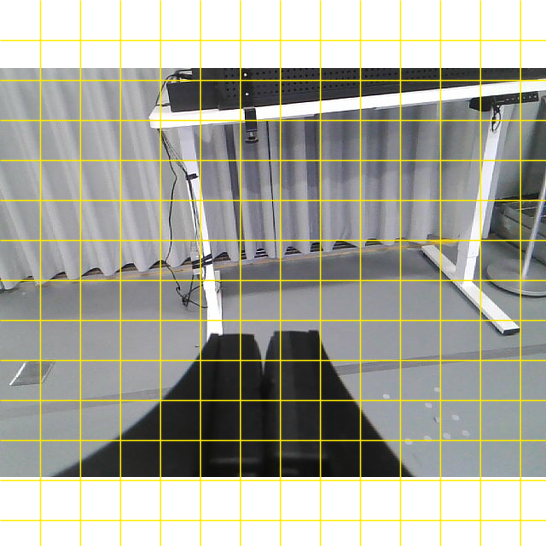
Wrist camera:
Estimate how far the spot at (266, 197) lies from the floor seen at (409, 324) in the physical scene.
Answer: ~0.83 meters
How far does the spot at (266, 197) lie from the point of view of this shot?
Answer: ~1.92 meters
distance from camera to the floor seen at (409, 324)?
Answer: ~1.58 meters
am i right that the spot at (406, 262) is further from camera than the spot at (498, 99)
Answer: yes
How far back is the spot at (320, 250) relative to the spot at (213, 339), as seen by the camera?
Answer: ~1.99 meters
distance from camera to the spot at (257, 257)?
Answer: ~2.08 meters
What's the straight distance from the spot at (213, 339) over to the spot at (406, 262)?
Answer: ~2.00 meters
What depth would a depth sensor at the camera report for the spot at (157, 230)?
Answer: ~2.00 meters
